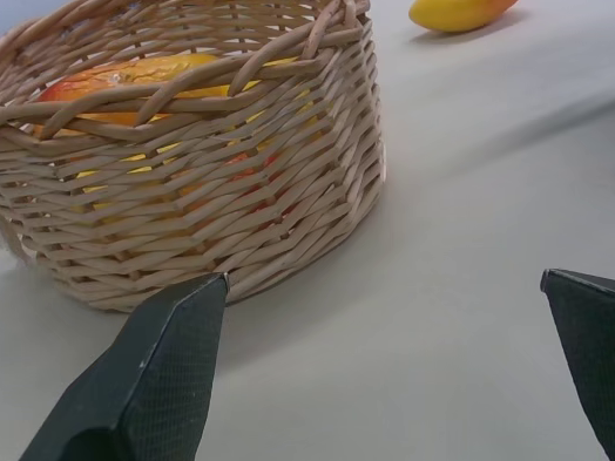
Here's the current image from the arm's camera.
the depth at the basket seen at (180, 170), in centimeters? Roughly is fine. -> 18 centimeters
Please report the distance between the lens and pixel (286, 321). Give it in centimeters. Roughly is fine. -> 20 centimeters
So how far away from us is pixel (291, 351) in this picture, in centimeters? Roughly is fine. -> 18 centimeters
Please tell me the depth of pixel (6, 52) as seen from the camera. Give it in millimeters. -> 260 millimeters
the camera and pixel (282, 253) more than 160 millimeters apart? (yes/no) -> yes
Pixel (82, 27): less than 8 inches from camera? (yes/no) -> no
